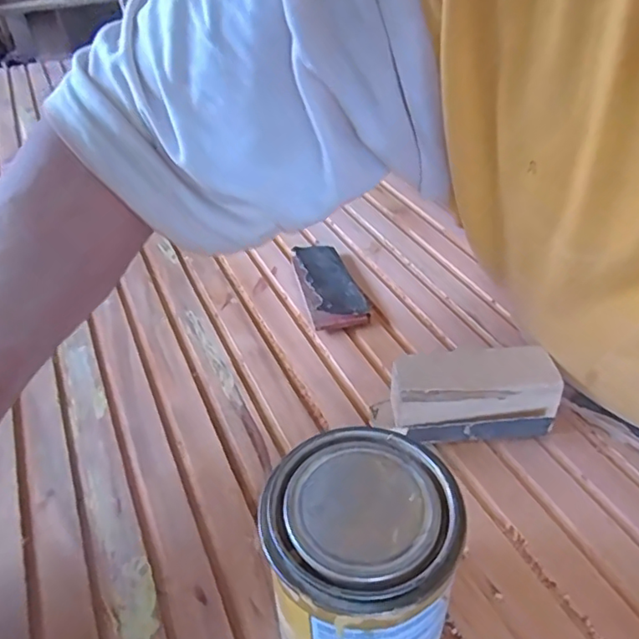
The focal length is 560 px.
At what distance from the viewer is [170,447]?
0.393m

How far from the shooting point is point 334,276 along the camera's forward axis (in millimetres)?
514

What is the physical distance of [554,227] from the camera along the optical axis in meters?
0.272

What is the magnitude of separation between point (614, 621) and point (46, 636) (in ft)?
0.984

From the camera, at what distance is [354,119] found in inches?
11.09

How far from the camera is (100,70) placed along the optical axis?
30.6cm

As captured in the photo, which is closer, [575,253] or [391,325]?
[575,253]

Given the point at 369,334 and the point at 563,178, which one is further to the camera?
the point at 369,334

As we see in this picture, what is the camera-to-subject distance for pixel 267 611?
0.302 metres

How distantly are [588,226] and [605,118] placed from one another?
0.191ft

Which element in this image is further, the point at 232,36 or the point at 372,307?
the point at 372,307

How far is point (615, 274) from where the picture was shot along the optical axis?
265 millimetres

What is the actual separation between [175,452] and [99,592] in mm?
97

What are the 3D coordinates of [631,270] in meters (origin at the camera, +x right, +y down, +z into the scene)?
(0.144, -0.023, 0.257)

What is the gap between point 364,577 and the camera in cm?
20.9

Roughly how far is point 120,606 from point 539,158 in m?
0.315

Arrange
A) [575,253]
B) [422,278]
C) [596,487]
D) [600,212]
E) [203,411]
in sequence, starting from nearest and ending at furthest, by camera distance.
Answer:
[600,212], [575,253], [596,487], [203,411], [422,278]

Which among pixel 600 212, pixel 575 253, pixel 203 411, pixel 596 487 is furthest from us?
pixel 203 411

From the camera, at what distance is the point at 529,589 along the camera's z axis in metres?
0.306

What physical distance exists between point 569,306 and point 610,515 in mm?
137

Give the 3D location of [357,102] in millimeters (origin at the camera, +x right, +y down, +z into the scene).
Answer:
(19, -105, 273)

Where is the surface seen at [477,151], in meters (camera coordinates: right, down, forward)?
(0.078, -0.083, 0.276)

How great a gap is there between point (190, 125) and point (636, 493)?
1.130 feet
